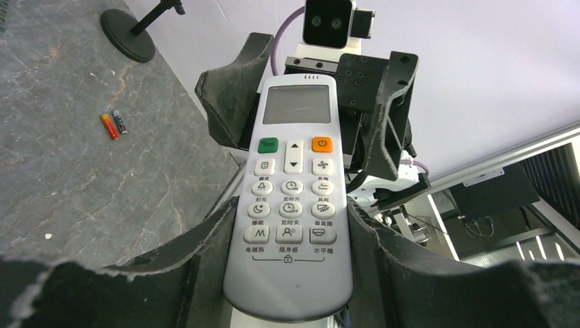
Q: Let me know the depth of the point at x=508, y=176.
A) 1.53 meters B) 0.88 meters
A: B
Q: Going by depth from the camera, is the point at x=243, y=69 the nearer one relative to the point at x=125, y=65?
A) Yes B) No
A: A
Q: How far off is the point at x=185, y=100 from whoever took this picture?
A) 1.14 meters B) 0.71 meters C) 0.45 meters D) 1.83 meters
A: B
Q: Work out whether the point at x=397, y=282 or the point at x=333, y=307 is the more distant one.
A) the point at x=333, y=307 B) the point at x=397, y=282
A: A
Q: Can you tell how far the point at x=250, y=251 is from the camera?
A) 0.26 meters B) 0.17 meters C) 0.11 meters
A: C
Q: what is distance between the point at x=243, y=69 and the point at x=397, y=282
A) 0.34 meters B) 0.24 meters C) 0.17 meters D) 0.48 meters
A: C
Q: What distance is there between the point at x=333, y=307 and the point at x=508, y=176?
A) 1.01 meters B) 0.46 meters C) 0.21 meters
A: A
